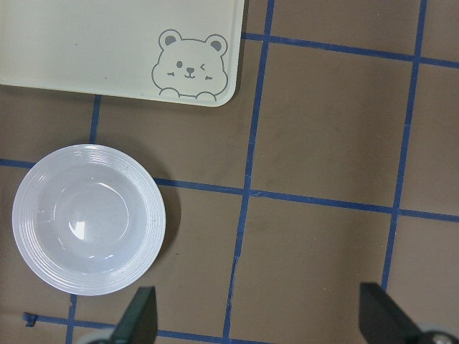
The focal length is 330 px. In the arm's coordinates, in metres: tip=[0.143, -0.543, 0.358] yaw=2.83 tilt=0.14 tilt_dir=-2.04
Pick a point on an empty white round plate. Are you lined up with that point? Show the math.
Empty white round plate: pixel (88, 220)
Where the gripper would land: (235, 215)
Gap right in the picture ≈ -0.224 m
Gap up in the picture ≈ -0.001 m
Picture right, in the arm's axes = (cos(yaw), sin(yaw)) = (cos(2.83), sin(2.83)) = (-0.952, 0.307)
Picture up, in the arm's axes = (-sin(yaw), cos(yaw)) = (-0.307, -0.952)
Move = gap right · picture right + gap up · picture up = -0.224 · (-0.952, 0.307) + (-0.001) · (-0.307, -0.952) = (0.214, -0.068) m
Target = tip + move = (0.143, -0.543) + (0.214, -0.068) = (0.357, -0.611) m
Distance to move = √(0.214² + (-0.068)²) = 0.225 m
Lined up (within 0.02 m)? 0.225 ≥ 0.02, so no
